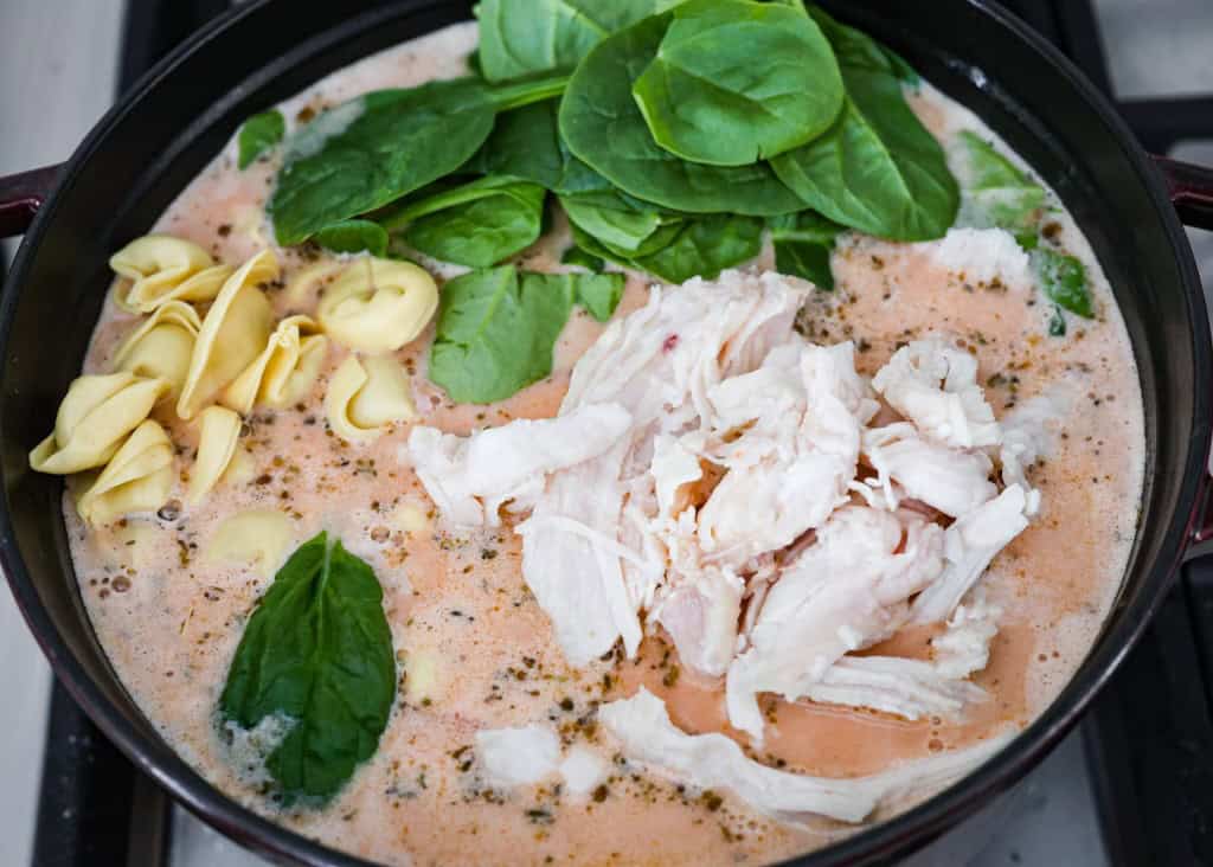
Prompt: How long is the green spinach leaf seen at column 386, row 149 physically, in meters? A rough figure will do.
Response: 0.07 meters

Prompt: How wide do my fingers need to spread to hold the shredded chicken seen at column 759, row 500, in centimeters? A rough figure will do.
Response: 12 centimeters

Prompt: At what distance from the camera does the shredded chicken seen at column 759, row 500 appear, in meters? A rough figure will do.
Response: 0.42 meters

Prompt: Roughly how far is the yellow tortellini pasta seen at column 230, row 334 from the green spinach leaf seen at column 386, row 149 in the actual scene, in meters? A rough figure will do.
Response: 0.06 meters

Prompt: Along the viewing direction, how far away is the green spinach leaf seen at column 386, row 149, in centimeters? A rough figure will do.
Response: 48 centimeters

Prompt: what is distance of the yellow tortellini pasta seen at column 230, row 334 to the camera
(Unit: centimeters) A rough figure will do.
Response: 46 centimeters

